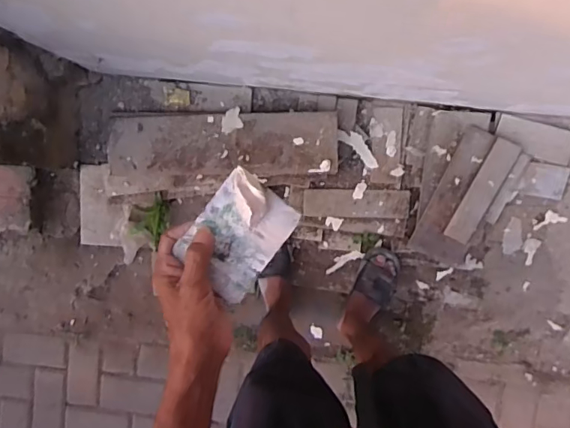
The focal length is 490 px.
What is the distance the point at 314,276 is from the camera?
4.660 feet

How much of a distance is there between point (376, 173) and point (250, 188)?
93.3 cm

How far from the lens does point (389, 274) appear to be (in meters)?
1.372

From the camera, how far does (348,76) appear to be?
3.469 feet

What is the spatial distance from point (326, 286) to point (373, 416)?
32.91 inches

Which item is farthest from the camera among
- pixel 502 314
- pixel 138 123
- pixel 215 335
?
pixel 502 314

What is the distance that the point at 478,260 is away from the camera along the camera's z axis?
1392 mm

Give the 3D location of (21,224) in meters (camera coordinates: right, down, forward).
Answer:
(-0.755, 0.029, 1.366)

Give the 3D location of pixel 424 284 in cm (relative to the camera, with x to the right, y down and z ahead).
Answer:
(39.5, 19.8, 141.1)

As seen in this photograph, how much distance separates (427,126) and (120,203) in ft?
2.808

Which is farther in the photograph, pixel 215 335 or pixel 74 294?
pixel 74 294

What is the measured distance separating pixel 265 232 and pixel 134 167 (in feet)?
3.033

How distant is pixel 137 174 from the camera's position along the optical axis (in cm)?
130.5

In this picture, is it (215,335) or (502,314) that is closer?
(215,335)

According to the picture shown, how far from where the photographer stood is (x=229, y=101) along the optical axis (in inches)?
50.30

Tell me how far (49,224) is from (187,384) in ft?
3.819

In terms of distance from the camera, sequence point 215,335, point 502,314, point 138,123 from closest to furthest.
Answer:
point 215,335 → point 138,123 → point 502,314

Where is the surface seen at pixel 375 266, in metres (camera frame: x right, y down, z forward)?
(0.247, 0.143, 1.359)

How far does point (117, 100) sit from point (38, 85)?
226mm

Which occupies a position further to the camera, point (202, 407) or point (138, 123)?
point (138, 123)

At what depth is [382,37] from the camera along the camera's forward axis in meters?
0.762

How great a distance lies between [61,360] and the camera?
150.7 centimetres

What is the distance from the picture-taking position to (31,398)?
5.040 feet
